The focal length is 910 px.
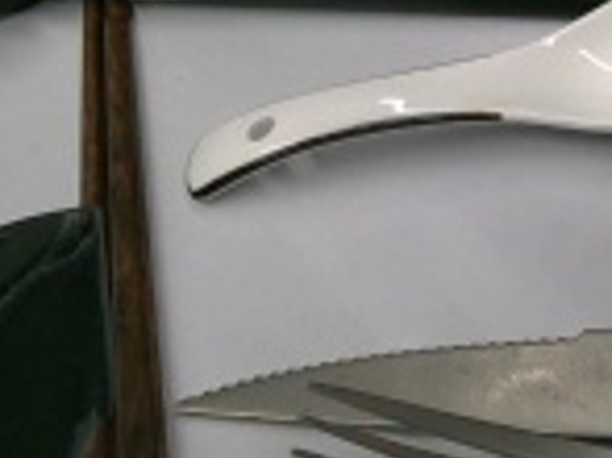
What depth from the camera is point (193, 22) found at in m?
0.23

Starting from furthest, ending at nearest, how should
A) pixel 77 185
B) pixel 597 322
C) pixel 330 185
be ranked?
pixel 77 185, pixel 330 185, pixel 597 322

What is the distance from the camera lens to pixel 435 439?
148 millimetres

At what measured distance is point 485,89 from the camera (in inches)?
6.96

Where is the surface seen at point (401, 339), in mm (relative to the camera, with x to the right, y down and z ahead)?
(17, 19, 161)

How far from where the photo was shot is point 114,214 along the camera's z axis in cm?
19.5

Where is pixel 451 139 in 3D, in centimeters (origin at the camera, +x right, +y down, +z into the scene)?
(3.1, -1.9, 18.7)

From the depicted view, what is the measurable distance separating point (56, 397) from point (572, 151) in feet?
0.41

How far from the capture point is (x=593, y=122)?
0.547 ft

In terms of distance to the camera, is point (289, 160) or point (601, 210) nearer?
point (601, 210)

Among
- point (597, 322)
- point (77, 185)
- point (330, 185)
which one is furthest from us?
point (77, 185)

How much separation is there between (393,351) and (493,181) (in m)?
0.04

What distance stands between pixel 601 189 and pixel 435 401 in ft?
0.18

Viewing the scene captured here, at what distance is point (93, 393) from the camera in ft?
0.28

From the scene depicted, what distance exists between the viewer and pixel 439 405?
151 millimetres

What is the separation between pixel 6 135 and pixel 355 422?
0.12 metres

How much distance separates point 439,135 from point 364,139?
0.02 meters

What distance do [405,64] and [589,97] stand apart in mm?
48

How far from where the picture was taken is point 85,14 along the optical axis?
0.24 meters

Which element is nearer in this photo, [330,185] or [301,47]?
[330,185]

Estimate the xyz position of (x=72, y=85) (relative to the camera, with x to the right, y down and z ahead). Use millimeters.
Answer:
(-56, -36, 232)

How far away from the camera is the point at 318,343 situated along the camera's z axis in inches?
6.53
